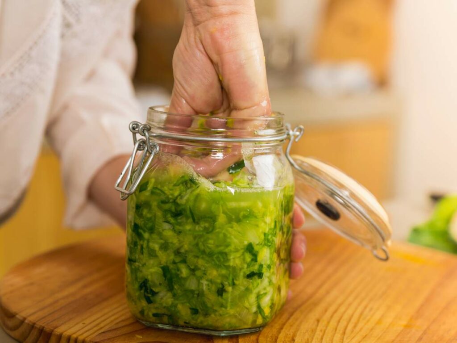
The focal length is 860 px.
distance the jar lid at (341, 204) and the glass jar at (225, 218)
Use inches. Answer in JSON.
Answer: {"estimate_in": 4.5}
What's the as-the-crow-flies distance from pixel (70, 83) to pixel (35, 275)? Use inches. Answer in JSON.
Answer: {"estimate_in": 8.5}
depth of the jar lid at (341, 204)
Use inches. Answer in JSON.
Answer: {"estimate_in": 25.2}
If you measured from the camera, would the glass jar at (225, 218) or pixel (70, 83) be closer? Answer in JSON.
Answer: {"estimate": "glass jar at (225, 218)"}
